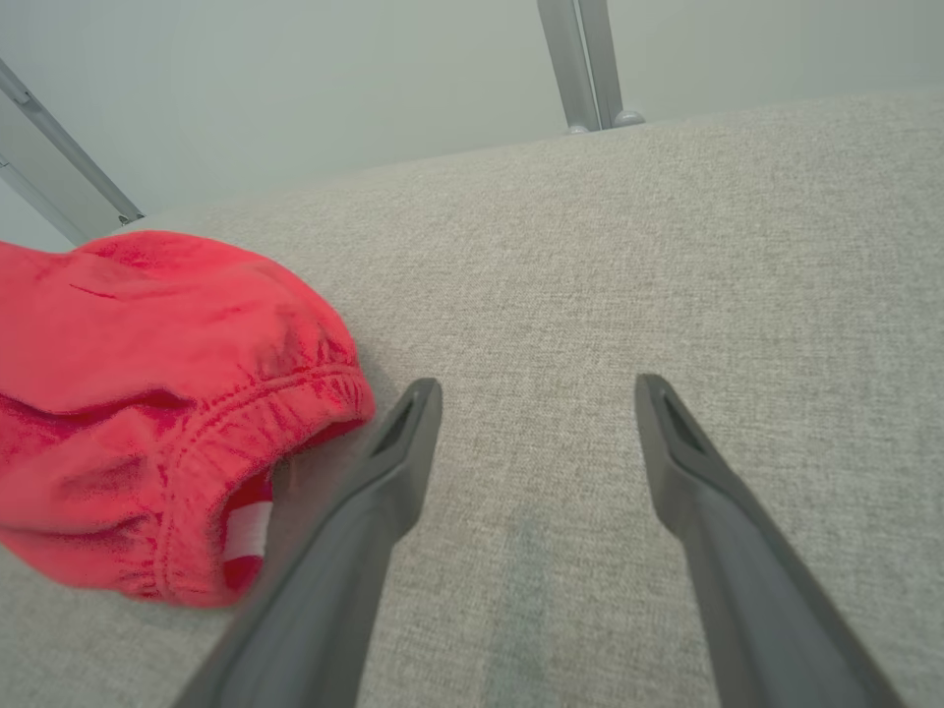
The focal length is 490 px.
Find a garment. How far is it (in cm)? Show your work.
Position in the image: (117, 392)
Endpoints: (2, 543), (218, 241)
Size in pixels = √((218 - 2)² + (543 - 241)²) = 371 px
Actual size ≈ 11.0 cm
Depth = focal length × actual size / size in pixels = 490 × 11.0 / 371 = 14.5 cm
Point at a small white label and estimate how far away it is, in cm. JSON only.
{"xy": [248, 532], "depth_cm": 14.6}
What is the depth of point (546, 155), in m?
0.304
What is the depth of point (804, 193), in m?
0.196
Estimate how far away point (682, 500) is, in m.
0.081
